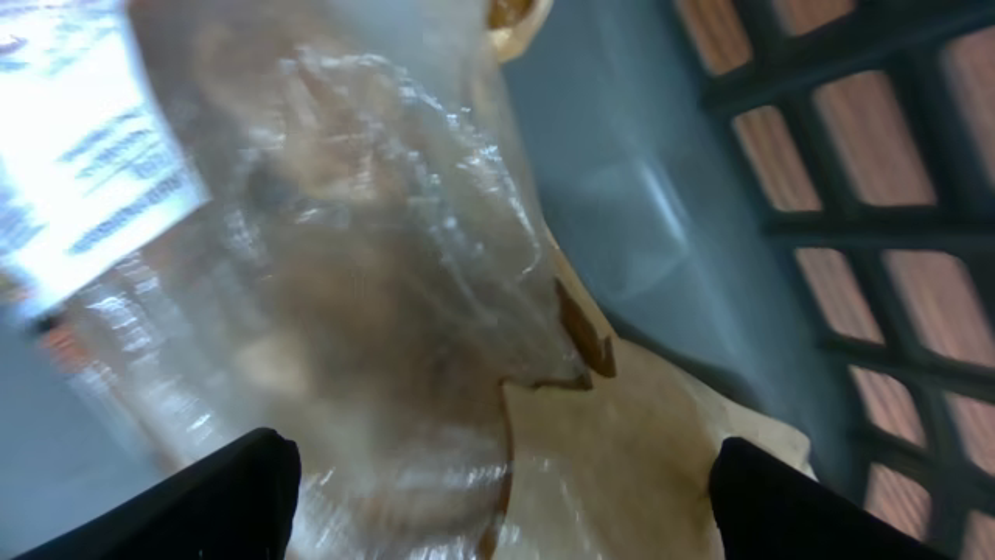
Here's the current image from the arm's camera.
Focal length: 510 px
> You're looking through the wrist camera. How would you move to aim straight at the white label?
Left 7.0cm; up 6.5cm
> In gripper-forward terms, how far away is the white label from the tips?
Approx. 2.0cm
